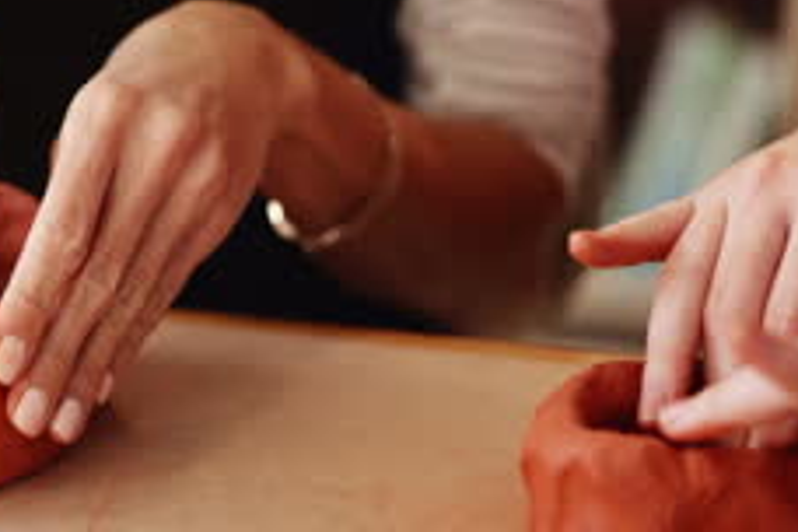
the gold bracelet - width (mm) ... 56
